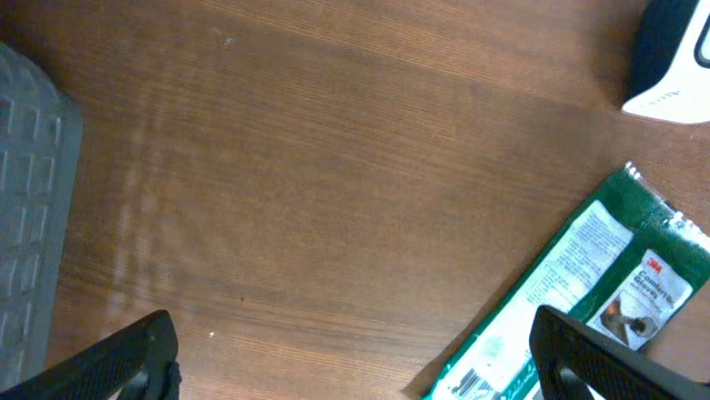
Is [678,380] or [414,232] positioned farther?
[414,232]

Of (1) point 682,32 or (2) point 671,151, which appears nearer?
(1) point 682,32

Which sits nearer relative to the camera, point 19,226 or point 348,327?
point 19,226

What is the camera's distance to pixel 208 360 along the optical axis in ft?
1.067

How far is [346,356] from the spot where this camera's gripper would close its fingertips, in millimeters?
263

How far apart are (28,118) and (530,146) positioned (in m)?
0.413

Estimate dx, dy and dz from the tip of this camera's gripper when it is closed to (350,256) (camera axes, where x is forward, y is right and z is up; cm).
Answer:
(24.1, -0.5, -1.8)

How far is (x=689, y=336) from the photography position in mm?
356

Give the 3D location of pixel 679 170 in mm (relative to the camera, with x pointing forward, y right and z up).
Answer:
(360, 326, 30)

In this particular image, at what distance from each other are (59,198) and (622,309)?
1.697 feet

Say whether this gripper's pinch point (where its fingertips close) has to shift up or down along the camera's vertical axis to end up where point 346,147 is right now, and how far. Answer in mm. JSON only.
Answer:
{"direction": "up", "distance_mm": 83}

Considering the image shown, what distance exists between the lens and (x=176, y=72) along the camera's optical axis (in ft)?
1.084

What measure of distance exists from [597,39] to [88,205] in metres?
0.513

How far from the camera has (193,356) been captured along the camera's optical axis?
0.325 meters

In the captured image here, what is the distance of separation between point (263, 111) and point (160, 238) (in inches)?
5.86

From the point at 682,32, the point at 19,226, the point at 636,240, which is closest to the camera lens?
the point at 19,226

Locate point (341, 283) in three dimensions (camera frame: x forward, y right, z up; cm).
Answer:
(33.5, -1.4, -7.7)

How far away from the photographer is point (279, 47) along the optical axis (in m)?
0.337

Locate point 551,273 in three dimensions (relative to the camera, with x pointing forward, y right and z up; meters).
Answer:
(0.341, 0.186, -0.070)

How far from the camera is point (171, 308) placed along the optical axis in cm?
32.4

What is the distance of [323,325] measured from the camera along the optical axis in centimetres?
33.3

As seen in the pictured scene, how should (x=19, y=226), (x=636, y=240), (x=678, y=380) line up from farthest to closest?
(x=636, y=240) > (x=19, y=226) > (x=678, y=380)

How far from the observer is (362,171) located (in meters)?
0.339

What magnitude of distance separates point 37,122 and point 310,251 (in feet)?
0.749

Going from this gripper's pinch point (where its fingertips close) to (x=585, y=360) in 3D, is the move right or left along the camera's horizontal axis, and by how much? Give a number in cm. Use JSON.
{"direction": "right", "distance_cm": 4.9}

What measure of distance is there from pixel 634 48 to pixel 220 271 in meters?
0.461

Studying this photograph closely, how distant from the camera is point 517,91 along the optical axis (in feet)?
1.151
